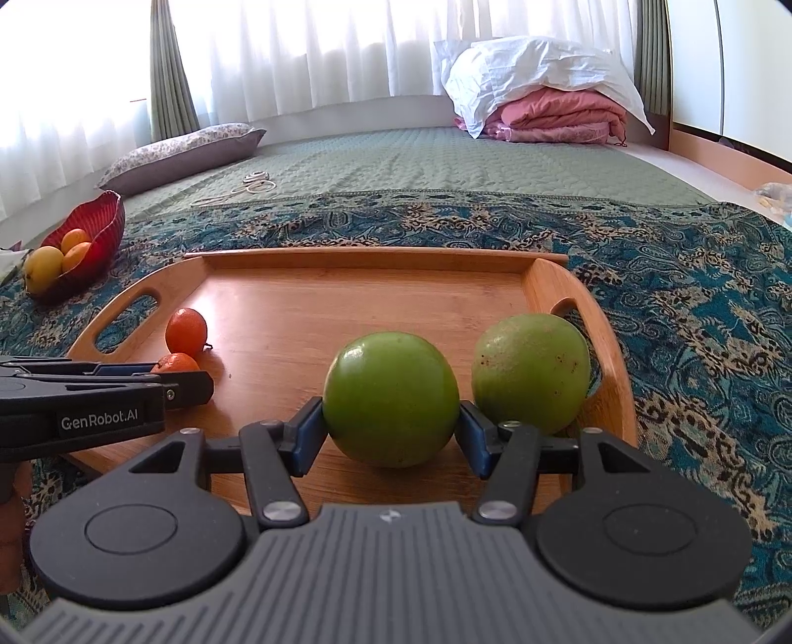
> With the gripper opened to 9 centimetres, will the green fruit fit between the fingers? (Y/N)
Y
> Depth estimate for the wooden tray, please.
Roughly 31.0 centimetres from the viewpoint.
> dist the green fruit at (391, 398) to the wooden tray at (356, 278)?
Straight line: 20.8 centimetres.
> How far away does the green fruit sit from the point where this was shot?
11.2 centimetres or so.
